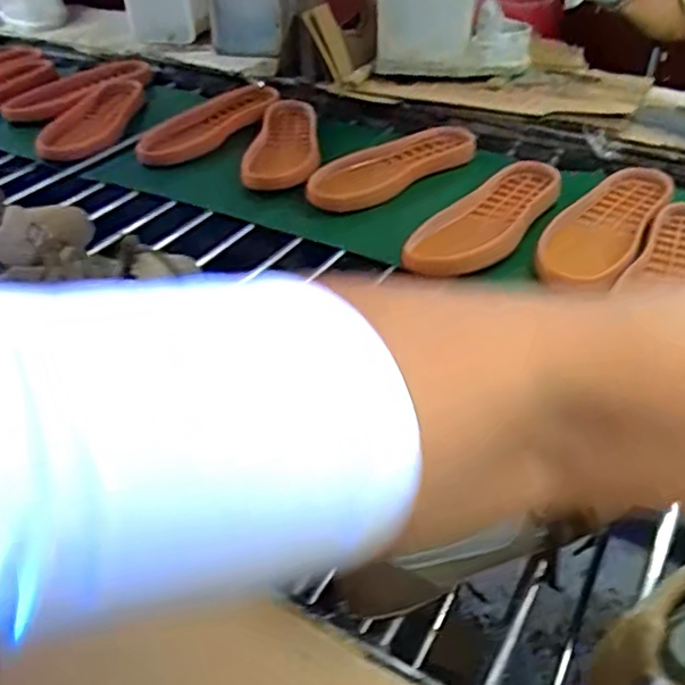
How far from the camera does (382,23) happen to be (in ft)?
3.81

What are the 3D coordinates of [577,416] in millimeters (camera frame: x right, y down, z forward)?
(71, 22, 196)

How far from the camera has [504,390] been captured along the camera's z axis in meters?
0.20

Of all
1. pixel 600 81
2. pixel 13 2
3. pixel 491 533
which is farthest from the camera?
pixel 13 2

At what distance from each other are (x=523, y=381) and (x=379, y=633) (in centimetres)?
32.0

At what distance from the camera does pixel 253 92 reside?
3.834ft

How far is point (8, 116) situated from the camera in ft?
3.68

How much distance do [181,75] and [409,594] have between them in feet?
3.98

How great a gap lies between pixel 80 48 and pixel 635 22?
3.657ft

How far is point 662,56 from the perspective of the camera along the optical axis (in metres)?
1.32

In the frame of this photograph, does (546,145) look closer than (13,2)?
Yes

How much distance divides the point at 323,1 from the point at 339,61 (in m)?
0.13

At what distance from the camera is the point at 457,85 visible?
3.586 ft

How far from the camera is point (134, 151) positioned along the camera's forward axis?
1062mm

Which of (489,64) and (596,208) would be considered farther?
(489,64)

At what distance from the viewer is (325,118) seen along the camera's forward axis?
115.4 centimetres

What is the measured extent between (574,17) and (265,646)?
1.13 meters

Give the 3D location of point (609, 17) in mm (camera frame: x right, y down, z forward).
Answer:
(481, -586, 1161)

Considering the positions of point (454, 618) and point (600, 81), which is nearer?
point (454, 618)

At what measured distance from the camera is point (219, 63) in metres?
1.32

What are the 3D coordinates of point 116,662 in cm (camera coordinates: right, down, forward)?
(-13.3, 18.9, 40.1)

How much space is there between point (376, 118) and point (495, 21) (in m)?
0.26

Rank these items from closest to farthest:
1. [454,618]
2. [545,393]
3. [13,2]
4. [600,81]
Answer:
[545,393] → [454,618] → [600,81] → [13,2]
